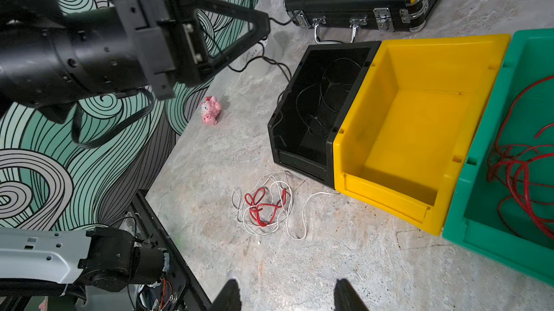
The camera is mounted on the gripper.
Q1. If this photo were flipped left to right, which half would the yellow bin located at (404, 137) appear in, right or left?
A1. left

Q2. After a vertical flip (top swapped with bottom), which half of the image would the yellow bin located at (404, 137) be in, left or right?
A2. right

